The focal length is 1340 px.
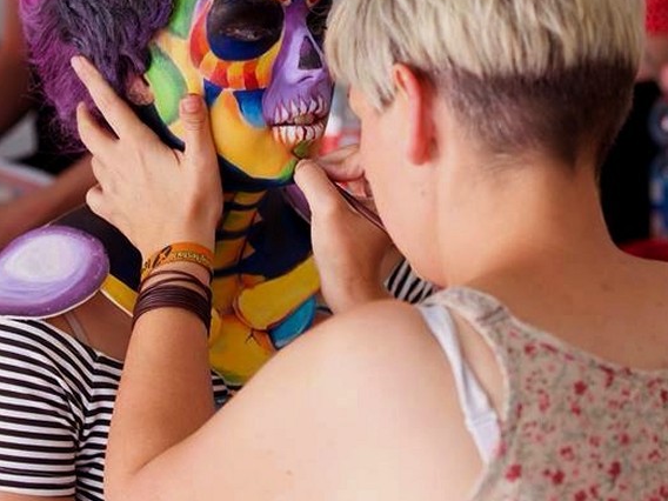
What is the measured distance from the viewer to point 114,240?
130 cm

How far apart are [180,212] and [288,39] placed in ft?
0.68

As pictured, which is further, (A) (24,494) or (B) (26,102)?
(B) (26,102)

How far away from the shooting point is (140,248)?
1230mm

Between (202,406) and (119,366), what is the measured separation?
195 mm

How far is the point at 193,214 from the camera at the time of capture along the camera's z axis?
122cm

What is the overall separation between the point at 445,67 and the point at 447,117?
0.04m

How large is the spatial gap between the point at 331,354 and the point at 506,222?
18 centimetres

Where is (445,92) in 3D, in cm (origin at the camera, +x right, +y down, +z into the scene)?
(8, -12, 100)

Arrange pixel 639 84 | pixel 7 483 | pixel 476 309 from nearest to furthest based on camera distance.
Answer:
pixel 476 309, pixel 7 483, pixel 639 84

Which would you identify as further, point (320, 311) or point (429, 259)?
point (320, 311)

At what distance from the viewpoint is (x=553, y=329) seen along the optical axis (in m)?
0.94

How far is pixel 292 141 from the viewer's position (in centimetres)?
130

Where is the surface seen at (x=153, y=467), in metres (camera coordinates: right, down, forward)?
(-0.14, 0.16, 1.02)

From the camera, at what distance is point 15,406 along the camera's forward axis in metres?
1.20

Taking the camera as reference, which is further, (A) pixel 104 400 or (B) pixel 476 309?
(A) pixel 104 400

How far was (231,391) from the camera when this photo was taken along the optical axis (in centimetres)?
133

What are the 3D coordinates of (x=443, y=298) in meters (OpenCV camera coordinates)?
(0.08, 0.03, 0.95)

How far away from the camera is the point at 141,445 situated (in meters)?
1.04

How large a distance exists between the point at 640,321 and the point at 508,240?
0.38 ft

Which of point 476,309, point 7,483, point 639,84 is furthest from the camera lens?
point 639,84

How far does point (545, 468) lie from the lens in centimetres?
91

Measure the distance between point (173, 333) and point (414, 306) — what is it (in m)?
0.24
